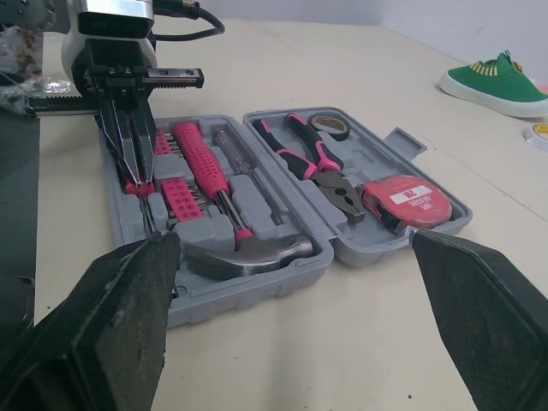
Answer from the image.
The spot at pixel <342, 228> has a depth from the camera of 24 cm.
Looking at the spot at pixel <508, 140> and the spot at pixel <263, 319>, what sits nearer the lens is the spot at pixel <263, 319>.
Checking the spot at pixel <122, 74> against the spot at pixel <157, 362>, the farther from the camera turns out to be the spot at pixel <122, 74>.
As the crow flies, the spot at pixel <157, 362> to the spot at pixel <462, 255> is 7 cm.
The spot at pixel <462, 255> is at a depth of 7 cm.
The z-distance from the camera to the spot at pixel <487, 324> is 7 cm.
The vector from the spot at pixel <342, 228> to the spot at pixel <263, 319> has a length of 9 cm.
